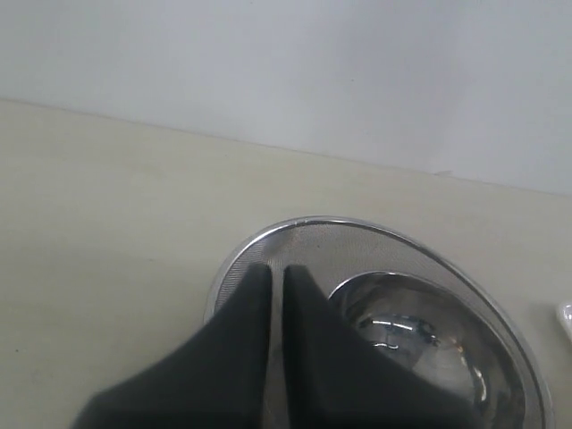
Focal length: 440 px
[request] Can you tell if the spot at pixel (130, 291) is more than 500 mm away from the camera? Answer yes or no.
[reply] no
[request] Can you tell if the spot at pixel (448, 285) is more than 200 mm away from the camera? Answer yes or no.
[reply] yes
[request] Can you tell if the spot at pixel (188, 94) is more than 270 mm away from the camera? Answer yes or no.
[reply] yes
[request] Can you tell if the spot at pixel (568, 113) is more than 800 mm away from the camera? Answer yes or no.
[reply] no
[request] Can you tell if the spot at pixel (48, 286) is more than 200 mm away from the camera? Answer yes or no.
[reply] yes
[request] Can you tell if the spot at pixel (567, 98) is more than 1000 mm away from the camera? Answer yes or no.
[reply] no
